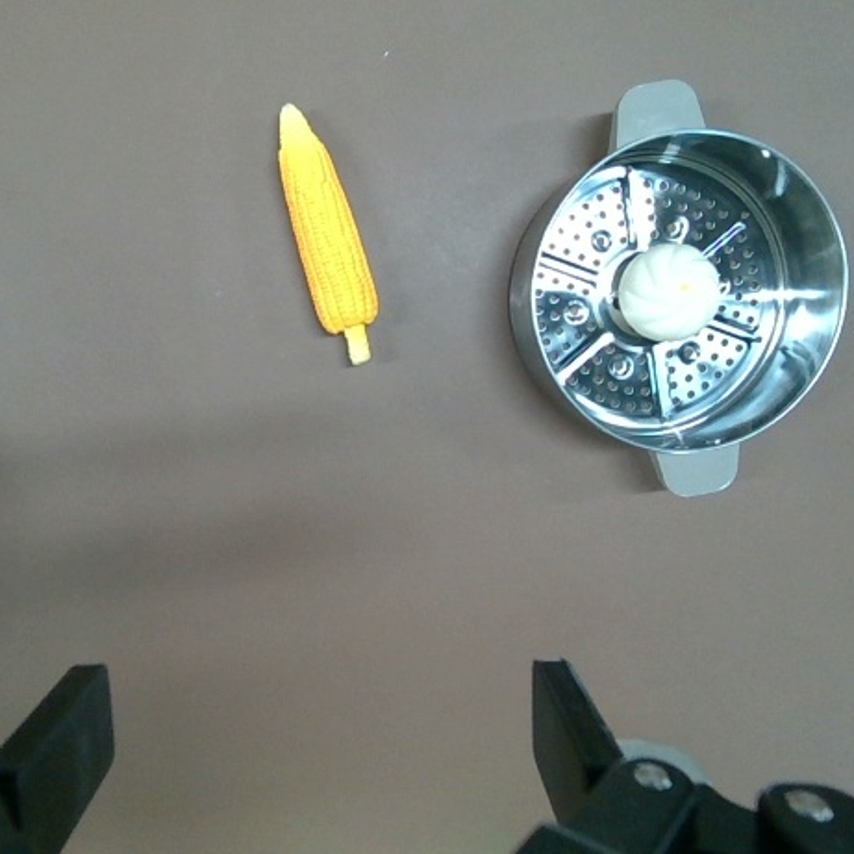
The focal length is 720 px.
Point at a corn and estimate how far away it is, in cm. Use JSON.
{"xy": [339, 280], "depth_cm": 55.5}
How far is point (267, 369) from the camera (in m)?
0.605
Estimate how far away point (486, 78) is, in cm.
57.6
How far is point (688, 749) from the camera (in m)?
0.654
